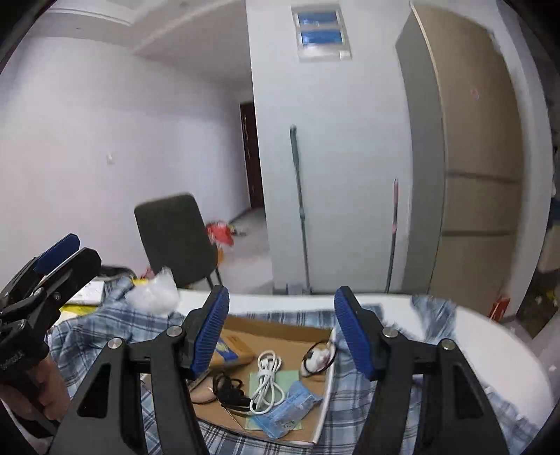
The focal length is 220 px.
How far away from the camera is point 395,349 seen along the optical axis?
6.2 cm

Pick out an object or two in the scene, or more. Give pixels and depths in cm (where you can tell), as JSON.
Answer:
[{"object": "dark chair", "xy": [175, 238], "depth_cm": 102.1}, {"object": "blue plaid cloth", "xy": [105, 326], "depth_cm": 28.1}, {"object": "white table", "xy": [490, 336]}, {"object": "soft blue packet", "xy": [291, 410], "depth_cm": 18.6}, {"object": "shallow cardboard box", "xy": [280, 329], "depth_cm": 32.1}, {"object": "coiled white cable", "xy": [268, 382]}]

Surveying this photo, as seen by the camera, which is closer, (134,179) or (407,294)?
(407,294)

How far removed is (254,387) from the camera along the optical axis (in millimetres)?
237

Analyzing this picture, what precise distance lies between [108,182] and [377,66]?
84.03 inches

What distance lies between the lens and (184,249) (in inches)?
41.83

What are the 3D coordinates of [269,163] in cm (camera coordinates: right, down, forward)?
(-6.0, -44.0, 130.0)

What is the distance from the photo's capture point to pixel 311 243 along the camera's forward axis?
1.406 meters

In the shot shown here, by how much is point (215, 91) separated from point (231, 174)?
149.0cm

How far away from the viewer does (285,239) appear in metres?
1.449

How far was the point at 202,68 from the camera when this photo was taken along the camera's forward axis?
2178mm

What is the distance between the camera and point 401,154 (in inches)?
41.80

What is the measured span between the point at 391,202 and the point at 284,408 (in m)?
1.267

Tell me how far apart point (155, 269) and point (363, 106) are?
149.1cm

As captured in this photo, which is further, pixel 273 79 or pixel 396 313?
pixel 273 79

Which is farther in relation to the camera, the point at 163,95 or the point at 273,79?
the point at 163,95

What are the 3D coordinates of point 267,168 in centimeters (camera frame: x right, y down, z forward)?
(-6.9, -41.1, 131.4)

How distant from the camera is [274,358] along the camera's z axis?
0.911 ft
